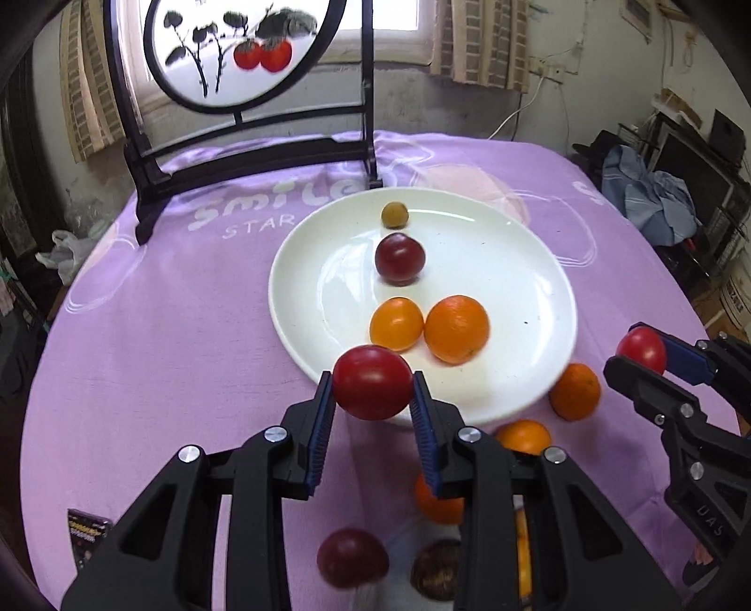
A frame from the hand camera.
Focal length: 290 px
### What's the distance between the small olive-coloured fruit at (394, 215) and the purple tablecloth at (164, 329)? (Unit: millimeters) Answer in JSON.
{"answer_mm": 253}

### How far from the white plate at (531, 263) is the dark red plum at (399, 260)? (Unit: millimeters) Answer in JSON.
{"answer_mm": 138}

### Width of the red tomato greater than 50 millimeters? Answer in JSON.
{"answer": false}

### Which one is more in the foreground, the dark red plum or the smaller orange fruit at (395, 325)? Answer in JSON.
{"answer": "smaller orange fruit"}

